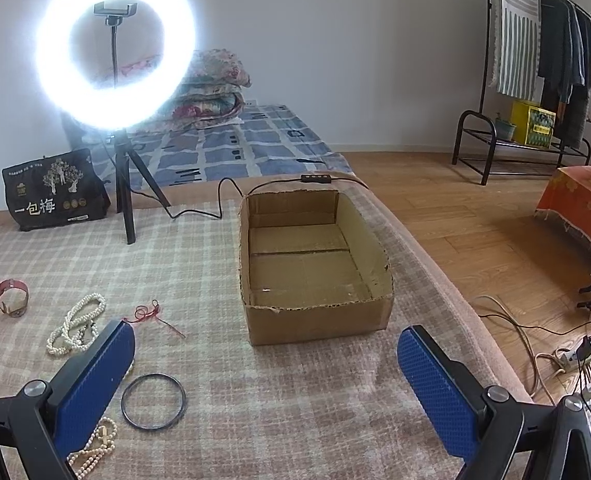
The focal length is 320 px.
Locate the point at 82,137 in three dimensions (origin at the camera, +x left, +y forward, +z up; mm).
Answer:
(878, 1059, 429)

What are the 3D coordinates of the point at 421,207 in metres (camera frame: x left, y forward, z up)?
(-0.574, 1.364, 0.143)

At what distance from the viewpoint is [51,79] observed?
35.8cm

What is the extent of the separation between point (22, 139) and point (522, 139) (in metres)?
2.575

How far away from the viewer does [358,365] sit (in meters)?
0.326

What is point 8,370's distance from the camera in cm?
25.3

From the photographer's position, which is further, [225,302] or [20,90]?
[20,90]

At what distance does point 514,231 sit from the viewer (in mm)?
1209

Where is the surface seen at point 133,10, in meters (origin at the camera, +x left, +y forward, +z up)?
(0.234, 0.337, 0.346)

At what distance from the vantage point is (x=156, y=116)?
1.122 metres

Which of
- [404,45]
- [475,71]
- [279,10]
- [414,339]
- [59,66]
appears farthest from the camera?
[475,71]

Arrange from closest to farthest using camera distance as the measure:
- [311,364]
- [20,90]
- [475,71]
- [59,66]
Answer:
[311,364]
[59,66]
[20,90]
[475,71]

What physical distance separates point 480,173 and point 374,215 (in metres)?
1.484

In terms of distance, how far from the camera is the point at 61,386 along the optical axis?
5.9 cm

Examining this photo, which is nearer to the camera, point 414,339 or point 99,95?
point 414,339

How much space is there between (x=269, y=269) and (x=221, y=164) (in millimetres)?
511

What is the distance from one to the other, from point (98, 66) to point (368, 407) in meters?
1.821

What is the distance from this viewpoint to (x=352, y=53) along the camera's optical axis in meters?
1.589

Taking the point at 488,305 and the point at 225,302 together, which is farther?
the point at 488,305

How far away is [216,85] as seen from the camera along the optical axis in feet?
3.643

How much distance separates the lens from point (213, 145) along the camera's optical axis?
3.290 feet

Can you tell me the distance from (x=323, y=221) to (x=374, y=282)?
18.2 cm

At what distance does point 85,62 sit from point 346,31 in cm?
140.3
